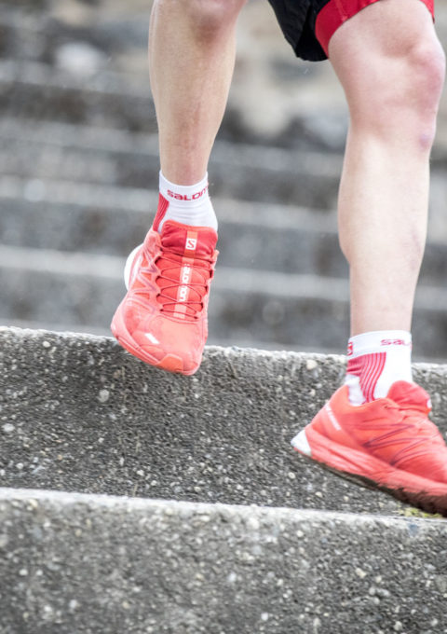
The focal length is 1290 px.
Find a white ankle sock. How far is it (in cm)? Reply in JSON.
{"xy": [377, 364], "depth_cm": 143.7}
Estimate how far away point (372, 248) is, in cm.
145.6
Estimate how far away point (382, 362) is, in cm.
143.3
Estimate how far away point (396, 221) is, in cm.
145.9
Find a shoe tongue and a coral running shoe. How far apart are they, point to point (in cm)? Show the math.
Shoe tongue: pixel (189, 240), depth ≈ 162.5 cm
Coral running shoe: pixel (169, 296), depth ≈ 160.2 cm
Offset in the image plane ≈ 7.6 cm
Depth offset = 162.5 - 160.2 = 2.3 cm
Straight-line distance = √(offset in the image plane² + depth offset²) = √(7.6² + 2.3²) = 7.9 cm
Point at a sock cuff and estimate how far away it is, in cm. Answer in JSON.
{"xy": [377, 342], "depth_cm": 144.0}
